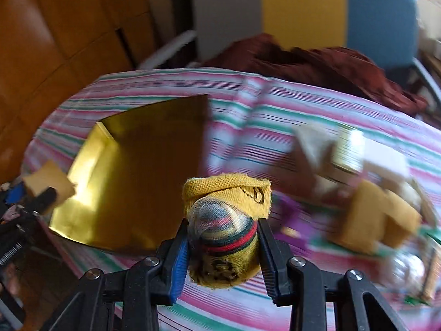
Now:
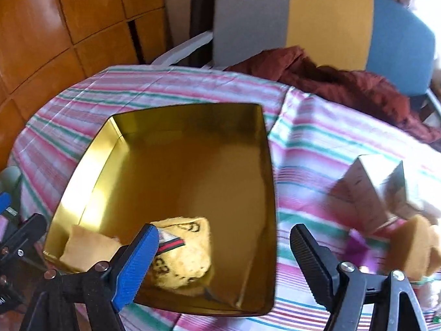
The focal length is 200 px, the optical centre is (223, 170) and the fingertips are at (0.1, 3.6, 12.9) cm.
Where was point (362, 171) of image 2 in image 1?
[299, 141]
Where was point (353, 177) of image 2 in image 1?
[295, 148]
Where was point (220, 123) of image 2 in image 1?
[183, 115]
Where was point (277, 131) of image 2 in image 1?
[232, 115]
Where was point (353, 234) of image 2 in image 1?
[284, 199]
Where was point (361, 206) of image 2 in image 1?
[303, 175]
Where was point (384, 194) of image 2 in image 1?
[320, 161]
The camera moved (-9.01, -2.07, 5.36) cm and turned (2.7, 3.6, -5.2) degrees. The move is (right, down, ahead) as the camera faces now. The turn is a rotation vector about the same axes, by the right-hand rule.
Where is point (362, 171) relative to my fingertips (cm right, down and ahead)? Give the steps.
Match in image 1: (299, 141)
Lens distortion: too large to triangulate
Depth ~ 21.5 cm
Right of the camera ~ 18.2 cm
Down from the camera ~ 0.1 cm
Offset = (right, down, depth) - fingertips = (18.2, 0.1, 21.5) - (0.1, 3.6, 12.9) = (18.1, -3.5, 8.6) cm
Between the fingers? no
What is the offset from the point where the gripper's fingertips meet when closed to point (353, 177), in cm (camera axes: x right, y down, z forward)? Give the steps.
Match in image 1: (295, 148)
Lens distortion: too large to triangulate
Depth ~ 23.7 cm
Right of the camera ~ 18.1 cm
Down from the camera ~ 1.0 cm
Offset = (right, down, depth) - fingertips = (18.1, 1.0, 23.7) - (0.1, 3.6, 12.9) = (18.0, -2.6, 10.8) cm
Between the fingers? no
